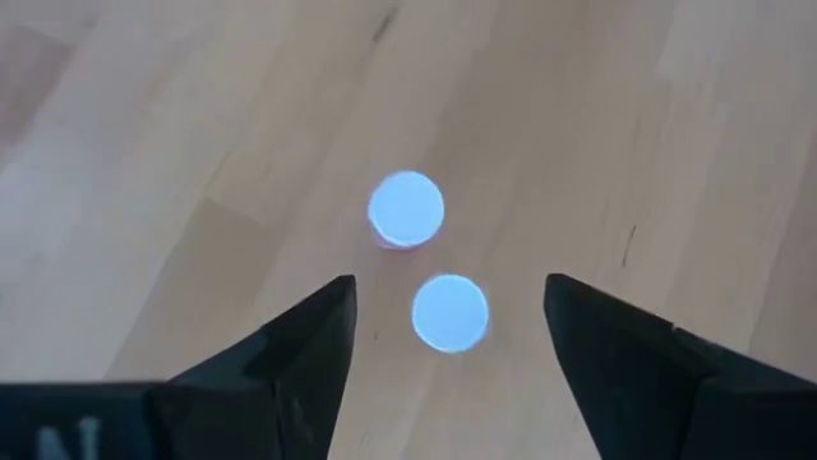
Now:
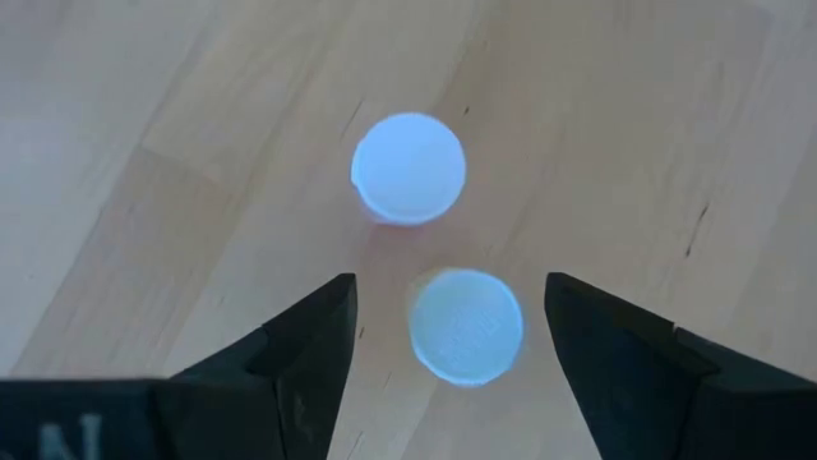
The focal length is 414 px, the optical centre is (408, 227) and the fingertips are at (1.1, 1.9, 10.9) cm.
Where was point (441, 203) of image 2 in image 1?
[428, 231]
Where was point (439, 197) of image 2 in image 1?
[427, 227]
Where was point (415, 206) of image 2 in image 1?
[413, 233]
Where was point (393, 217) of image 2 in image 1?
[399, 243]
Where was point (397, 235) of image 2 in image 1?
[401, 256]
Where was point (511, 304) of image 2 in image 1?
[481, 300]
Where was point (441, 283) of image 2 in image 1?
[431, 287]
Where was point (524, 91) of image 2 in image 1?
[487, 149]
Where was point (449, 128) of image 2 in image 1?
[432, 180]
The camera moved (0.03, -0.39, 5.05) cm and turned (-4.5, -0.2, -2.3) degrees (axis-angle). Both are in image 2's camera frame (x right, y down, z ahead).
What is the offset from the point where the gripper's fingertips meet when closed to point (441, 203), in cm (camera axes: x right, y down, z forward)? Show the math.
Same point in image 1: (428, 231)
Lens distortion: small
Without the rotation = (428, 231) rotated by (4.5, 0.2, 2.3) degrees = (430, 199)
Parallax in x = 430 - 441 = -11 px
Pixels from centre = 430 - 408 = 22 px
Depth = (focal length * move right - pixels from centre * move ahead) / parallax = (414 * 0.03 - 22 * 5.05) / (-11) = (12.42 - 111.1) / (-11) = -98.68 / (-11) = 9.0 cm
Right of the camera = (x - centre x) * depth / focal length = (441 - 408) * 9.0 / 414 = 0.7 cm
Down from the camera = (y - centre y) * depth / focal length = (203 - 227) * 9.0 / 414 = -0.5 cm
From the fingertips = (right, down, depth) - fingertips = (0.7, -0.5, 9.0) - (1.1, 1.9, 10.9) = (-0.4, -2.4, -1.9) cm
Between the fingers? no
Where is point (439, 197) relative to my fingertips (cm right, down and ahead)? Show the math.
Same point in image 1: (427, 227)
Lens distortion: small
Without the rotation = (427, 227) rotated by (4.5, 0.2, 2.3) degrees = (429, 195)
Parallax in x = 429 - 439 = -10 px
Pixels from centre = 429 - 408 = 21 px
Depth = (focal length * move right - pixels from centre * move ahead) / parallax = (414 * 0.03 - 21 * 5.05) / (-10) = (12.42 - 106.05) / (-10) = -93.63 / (-10) = 9.4 cm
Right of the camera = (x - centre x) * depth / focal length = (439 - 408) * 9.4 / 414 = 0.7 cm
Down from the camera = (y - centre y) * depth / focal length = (197 - 227) * 9.4 / 414 = -0.7 cm
From the fingertips = (right, down, depth) - fingertips = (0.7, -0.7, 9.4) - (1.1, 1.9, 10.9) = (-0.4, -2.6, -1.5) cm
Between the fingers? no
